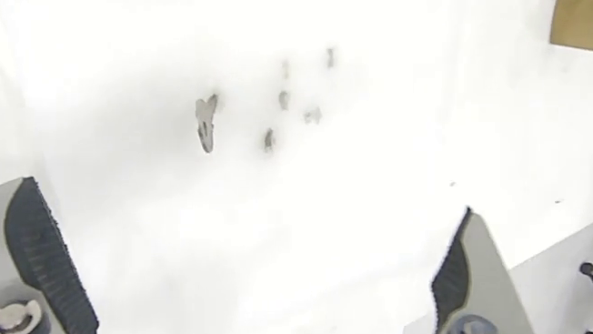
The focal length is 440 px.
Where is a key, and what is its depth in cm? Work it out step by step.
Position in the image: (206, 125)
Opposite edges: (202, 148), (207, 97)
Span in pixels = sqrt((207 - 202)**2 + (148 - 97)**2) = 51 px
True span ~ 2.1 cm
Distance from the camera = focal length * true span / span in pixels = 440 * 2.1 / 51 = 18.1 cm
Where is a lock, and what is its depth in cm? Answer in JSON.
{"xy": [590, 10], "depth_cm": 23.8}
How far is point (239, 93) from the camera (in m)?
0.18
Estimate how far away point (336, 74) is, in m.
0.20
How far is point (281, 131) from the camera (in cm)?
20.3
